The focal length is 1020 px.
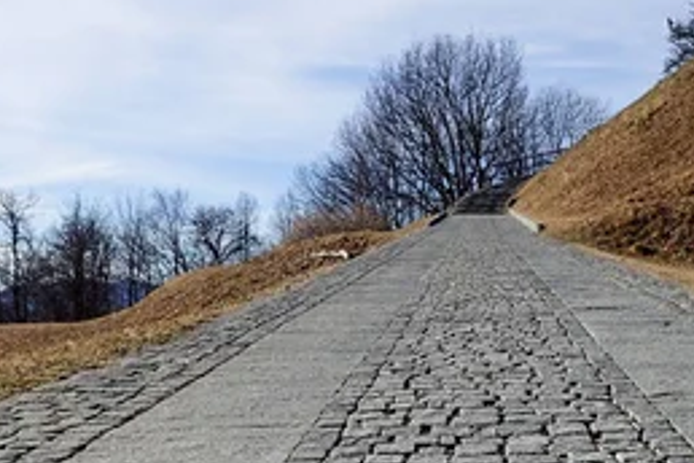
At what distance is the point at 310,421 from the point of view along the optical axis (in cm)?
628

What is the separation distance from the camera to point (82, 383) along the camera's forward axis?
8.22 metres

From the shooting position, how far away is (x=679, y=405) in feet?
20.5

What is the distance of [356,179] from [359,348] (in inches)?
2447

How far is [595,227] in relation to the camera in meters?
23.7

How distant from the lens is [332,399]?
693cm

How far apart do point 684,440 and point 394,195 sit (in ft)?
215

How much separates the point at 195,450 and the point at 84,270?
67667 mm

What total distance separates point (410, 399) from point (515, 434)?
129 cm

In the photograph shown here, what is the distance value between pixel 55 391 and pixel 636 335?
5184 mm

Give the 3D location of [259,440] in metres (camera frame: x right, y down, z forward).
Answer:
(-0.49, 1.19, 5.81)

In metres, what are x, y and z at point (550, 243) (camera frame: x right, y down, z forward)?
(4.82, 0.29, 23.82)

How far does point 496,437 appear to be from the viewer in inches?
221

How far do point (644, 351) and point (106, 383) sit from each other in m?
4.43

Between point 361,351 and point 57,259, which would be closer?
point 361,351

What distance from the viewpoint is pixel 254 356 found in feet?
29.9

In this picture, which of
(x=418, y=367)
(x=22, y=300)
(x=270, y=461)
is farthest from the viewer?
(x=22, y=300)

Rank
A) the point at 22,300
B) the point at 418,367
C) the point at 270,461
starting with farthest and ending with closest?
the point at 22,300
the point at 418,367
the point at 270,461

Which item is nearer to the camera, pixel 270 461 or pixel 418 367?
pixel 270 461

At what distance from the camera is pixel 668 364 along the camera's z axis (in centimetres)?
775

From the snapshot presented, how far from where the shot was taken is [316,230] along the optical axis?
50.4m

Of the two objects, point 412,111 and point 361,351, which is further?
point 412,111

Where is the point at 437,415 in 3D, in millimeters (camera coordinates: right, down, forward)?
(564, 1151, 6269)
